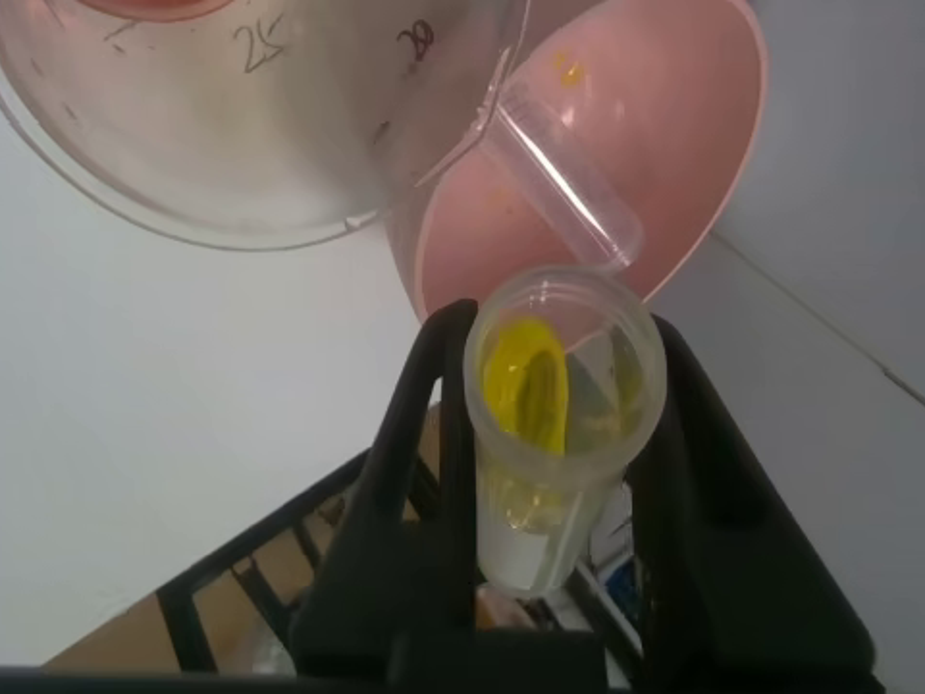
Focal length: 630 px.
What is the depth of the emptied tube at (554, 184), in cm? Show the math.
True span ≈ 3.1 cm
Opposite edges: (530, 205), (586, 158)
Span in pixels = √((586 − 530)² + (205 − 158)²) = 73 px
Distance from the camera = focal length × true span / span in pixels = 630 × 3.1 / 73 = 26.8 cm
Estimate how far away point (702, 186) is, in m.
0.26
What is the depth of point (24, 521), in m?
0.26
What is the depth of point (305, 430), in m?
0.33
